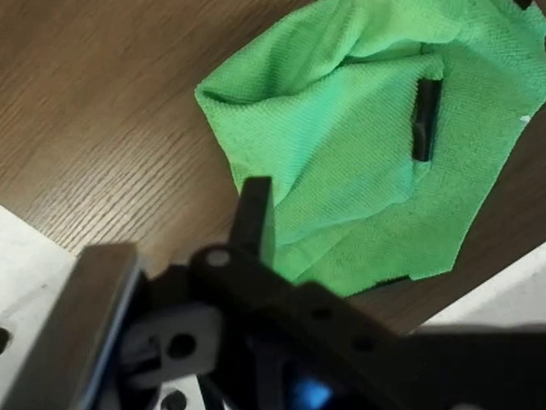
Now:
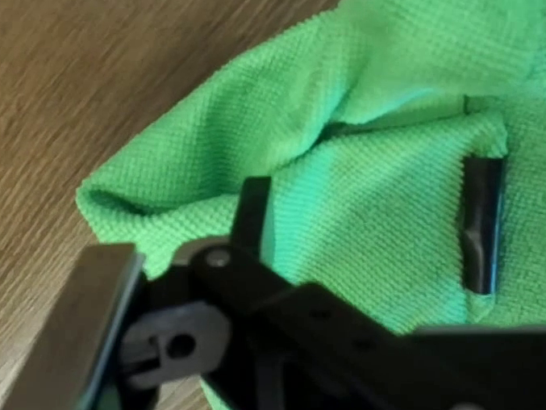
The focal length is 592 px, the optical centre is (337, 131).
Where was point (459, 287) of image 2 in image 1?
[410, 157]
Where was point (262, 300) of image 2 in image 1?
on the gripper
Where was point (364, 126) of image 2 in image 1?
[363, 58]
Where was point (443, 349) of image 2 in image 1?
on the gripper
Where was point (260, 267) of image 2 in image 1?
on the gripper
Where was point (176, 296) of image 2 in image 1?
on the gripper
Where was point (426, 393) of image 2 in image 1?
on the gripper
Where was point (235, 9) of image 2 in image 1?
out of view
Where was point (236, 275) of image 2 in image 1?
on the gripper
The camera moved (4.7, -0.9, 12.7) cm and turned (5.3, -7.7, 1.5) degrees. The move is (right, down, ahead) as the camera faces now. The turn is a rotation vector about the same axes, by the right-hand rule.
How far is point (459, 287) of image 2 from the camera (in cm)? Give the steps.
Match in image 1: (410, 157)
Lens distortion: small
With the camera's turn undone = (410, 157) rotated by (-5.3, 7.7, -1.5) degrees = (495, 211)
Parallax in y = 211 - 287 = -76 px
Pixels from centre = 211 - 131 = 80 px
Depth = (focal length · move down - pixels from centre · move ahead) / parallax = (592 · (-0.9) - 80 · 12.7) / (-76) = (-532.8 - 1016) / (-76) = -1548.8 / (-76) = 20.4 cm
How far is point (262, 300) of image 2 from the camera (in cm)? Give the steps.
Match in image 1: it moves with the camera, so can't triangulate
Depth ≈ 9.5 cm
